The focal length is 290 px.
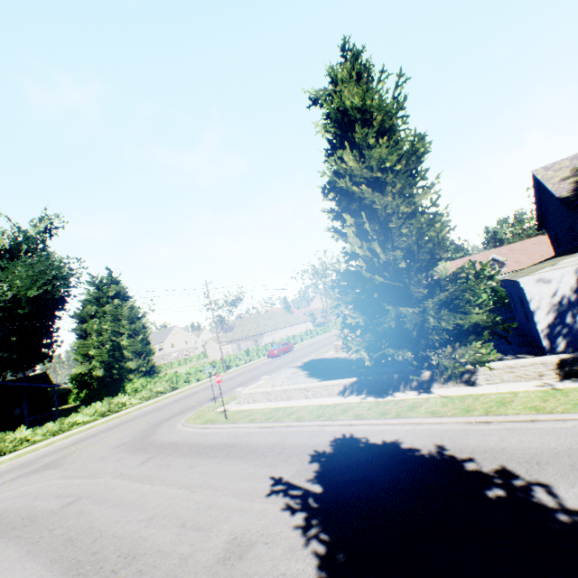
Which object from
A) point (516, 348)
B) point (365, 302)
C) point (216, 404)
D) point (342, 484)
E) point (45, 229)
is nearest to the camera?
point (342, 484)

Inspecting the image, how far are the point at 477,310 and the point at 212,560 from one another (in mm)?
12972

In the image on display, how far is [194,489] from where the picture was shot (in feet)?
28.3

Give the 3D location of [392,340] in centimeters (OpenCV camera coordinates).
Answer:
(424, 213, 1186)

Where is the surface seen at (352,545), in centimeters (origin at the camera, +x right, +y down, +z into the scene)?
(113, 455, 513)

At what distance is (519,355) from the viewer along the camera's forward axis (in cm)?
1350

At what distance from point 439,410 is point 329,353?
2030 centimetres

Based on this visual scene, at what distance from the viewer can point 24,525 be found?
357 inches

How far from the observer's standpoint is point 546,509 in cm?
485

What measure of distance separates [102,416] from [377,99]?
101 feet

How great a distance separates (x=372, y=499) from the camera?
6.18 meters

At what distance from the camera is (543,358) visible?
9828 mm

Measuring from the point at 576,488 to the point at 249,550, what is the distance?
20.0ft

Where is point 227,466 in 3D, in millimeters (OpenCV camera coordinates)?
(-2052, 5886, 9586)

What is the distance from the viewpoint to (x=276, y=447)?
10.1m

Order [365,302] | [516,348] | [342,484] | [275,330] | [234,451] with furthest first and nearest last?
[275,330]
[516,348]
[365,302]
[234,451]
[342,484]

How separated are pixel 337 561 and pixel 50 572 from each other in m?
6.65

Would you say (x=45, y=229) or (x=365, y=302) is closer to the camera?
(x=365, y=302)

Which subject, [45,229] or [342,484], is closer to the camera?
[342,484]

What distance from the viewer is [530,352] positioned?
1350 cm

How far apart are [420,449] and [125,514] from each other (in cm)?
838

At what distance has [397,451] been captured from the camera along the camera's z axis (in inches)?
310

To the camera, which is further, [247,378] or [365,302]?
[247,378]
